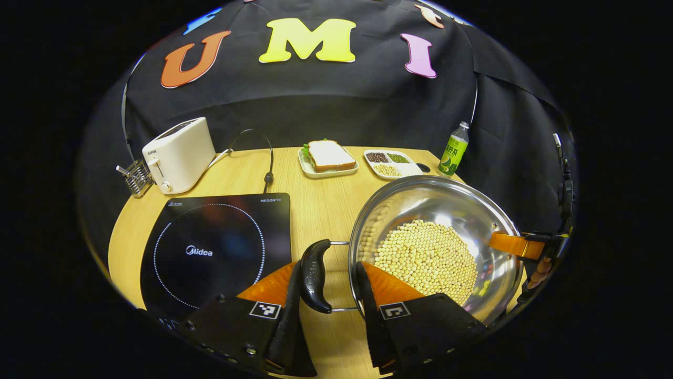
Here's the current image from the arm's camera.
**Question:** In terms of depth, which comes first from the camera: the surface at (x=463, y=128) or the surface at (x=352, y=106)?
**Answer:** The surface at (x=463, y=128) sits closer.

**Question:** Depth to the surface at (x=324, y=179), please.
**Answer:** The surface at (x=324, y=179) sits about 395 millimeters away.

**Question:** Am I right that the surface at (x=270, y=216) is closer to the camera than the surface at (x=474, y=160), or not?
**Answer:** Yes

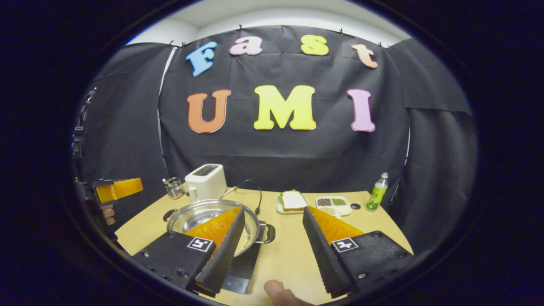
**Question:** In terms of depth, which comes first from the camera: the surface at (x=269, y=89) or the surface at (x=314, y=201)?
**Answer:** The surface at (x=314, y=201) sits closer.

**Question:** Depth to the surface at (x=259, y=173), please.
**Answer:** The surface at (x=259, y=173) sits about 825 millimeters away.

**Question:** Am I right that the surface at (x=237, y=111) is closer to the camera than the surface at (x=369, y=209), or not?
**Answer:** No

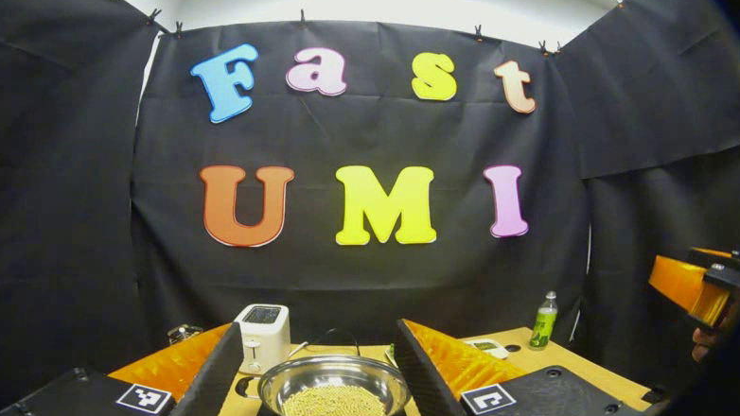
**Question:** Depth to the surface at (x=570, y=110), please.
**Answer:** The surface at (x=570, y=110) sits about 1089 millimeters away.

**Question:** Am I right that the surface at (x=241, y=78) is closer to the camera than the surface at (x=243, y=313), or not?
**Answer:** No

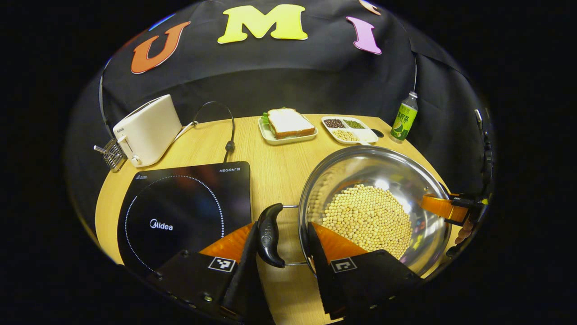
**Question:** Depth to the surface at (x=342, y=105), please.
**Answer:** The surface at (x=342, y=105) sits about 570 millimeters away.

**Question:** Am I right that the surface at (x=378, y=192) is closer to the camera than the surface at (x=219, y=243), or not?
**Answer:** No

